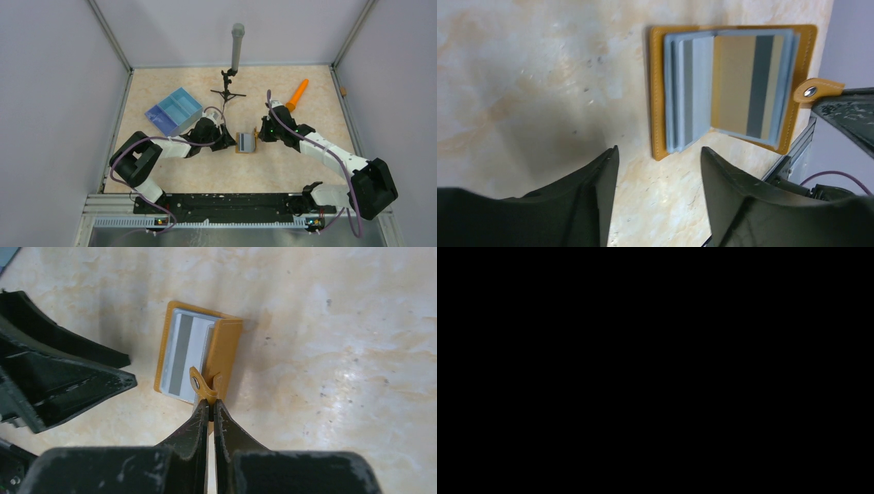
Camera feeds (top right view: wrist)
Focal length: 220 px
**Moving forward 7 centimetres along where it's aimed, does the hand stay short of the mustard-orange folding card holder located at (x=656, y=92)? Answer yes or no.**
no

